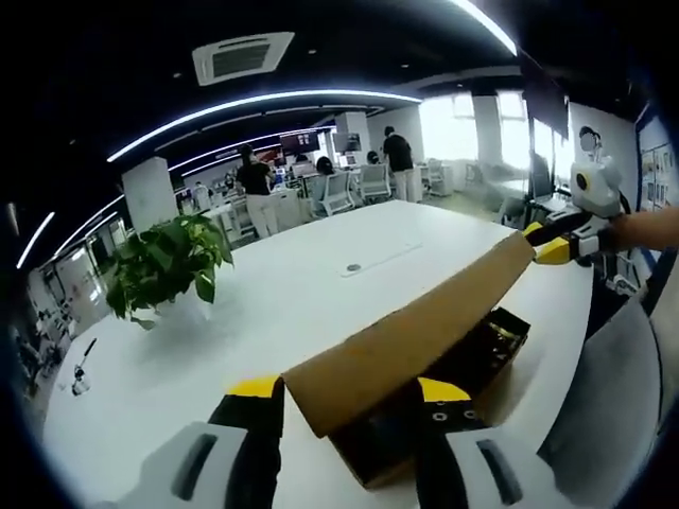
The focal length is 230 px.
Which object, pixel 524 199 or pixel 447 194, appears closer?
pixel 524 199

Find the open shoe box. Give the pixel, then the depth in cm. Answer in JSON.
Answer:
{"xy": [499, 344], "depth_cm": 24.2}

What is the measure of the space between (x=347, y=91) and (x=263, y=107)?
1793 millimetres

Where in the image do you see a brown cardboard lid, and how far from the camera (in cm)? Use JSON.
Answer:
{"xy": [424, 330], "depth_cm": 11.6}

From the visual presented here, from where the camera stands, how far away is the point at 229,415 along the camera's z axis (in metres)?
0.065

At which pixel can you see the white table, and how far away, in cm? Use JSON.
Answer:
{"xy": [266, 319], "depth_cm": 48.8}

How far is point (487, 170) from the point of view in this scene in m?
3.532

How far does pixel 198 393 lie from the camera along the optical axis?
30.9 centimetres

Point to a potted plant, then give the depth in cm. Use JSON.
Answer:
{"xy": [171, 266], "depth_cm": 35.4}

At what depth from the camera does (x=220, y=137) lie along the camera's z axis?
4.318 m

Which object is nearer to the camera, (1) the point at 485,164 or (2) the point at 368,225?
(2) the point at 368,225

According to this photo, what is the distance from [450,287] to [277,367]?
0.336 metres

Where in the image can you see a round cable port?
(352, 268)

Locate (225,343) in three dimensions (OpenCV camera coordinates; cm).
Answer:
(-28.0, 14.9, 43.1)

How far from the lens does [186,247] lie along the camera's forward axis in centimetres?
39.4

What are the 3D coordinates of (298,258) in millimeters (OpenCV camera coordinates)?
(-178, -63, 759)

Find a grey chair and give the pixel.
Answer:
[605,393]

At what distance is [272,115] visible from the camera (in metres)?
4.072

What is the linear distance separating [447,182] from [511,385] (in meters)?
4.859

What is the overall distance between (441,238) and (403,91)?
5061mm

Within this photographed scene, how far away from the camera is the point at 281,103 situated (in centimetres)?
353.0

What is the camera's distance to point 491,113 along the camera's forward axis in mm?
2851
